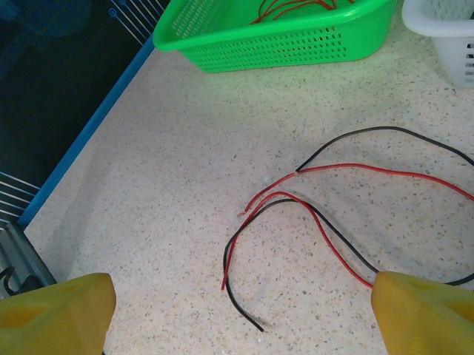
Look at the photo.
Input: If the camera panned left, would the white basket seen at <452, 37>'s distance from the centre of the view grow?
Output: Yes.
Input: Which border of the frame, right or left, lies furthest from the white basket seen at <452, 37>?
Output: Left.
